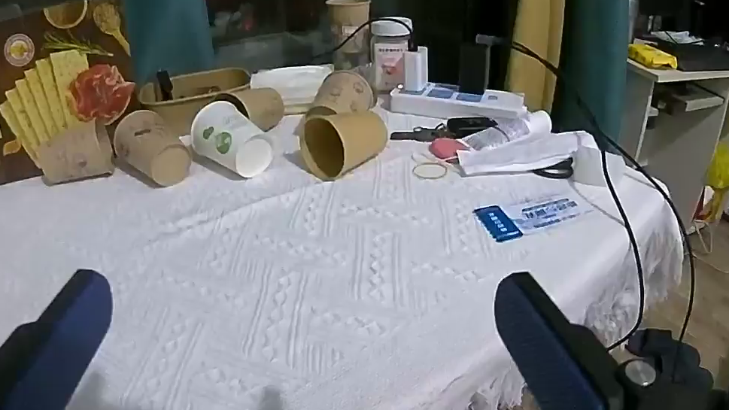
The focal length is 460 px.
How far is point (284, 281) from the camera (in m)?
0.362
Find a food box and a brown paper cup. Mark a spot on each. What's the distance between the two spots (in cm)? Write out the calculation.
Food box: at (11, 68), depth ≈ 49.8 cm
Brown paper cup: at (337, 142), depth ≈ 51.9 cm
Gap in the image plane ≈ 41.8 cm
Depth gap = 51.9 - 49.8 = 2.1 cm
Straight-line distance = √(gap in the image plane² + depth gap²) = √(41.8² + 2.1²) = 41.9 cm
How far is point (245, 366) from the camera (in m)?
0.282
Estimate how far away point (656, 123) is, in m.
1.057
